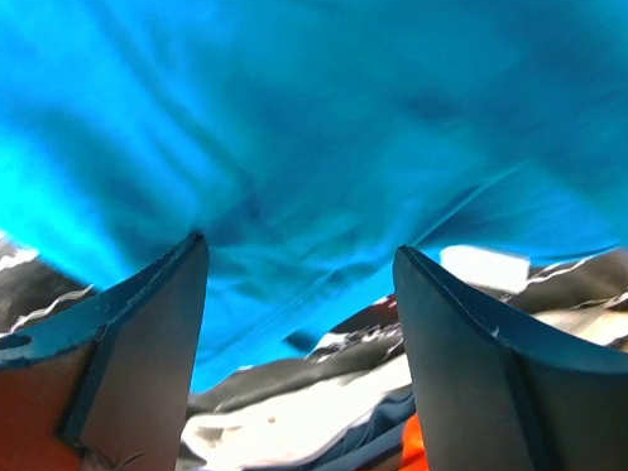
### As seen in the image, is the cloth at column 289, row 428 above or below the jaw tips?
below

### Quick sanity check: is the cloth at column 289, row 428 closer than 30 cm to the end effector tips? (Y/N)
Y

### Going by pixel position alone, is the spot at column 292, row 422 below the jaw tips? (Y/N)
Y

